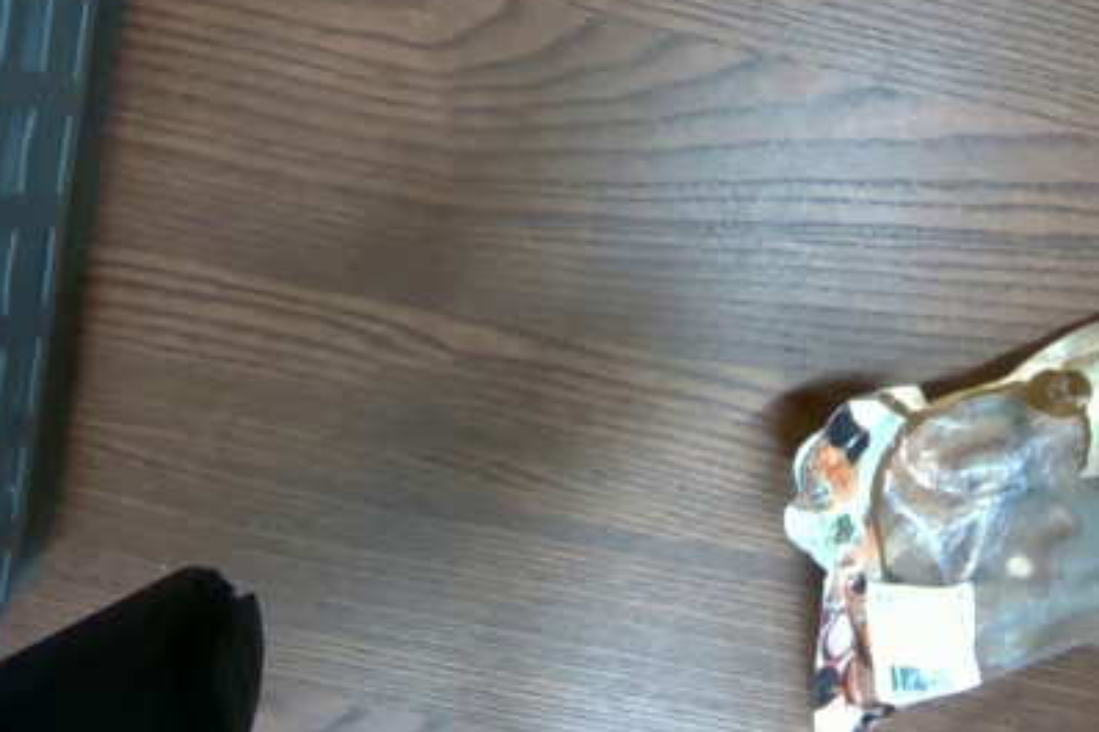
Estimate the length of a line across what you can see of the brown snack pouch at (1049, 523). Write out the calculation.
True size: about 10.7 cm
Opposite edges: (1005, 377), (1086, 641)
Apparent size = sqrt((1086 - 1005)^2 + (641 - 377)^2) = 276 px
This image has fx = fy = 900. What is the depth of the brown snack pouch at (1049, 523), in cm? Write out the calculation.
Depth = focal length * true size / apparent size = 900 * 10.7 / 276 = 34.9 cm
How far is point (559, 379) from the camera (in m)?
0.35
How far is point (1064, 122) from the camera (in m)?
0.35
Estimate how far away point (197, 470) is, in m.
0.34
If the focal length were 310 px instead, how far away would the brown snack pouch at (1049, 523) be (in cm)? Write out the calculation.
Depth = focal length * true size / apparent size = 310 * 10.7 / 276 = 12.0 cm
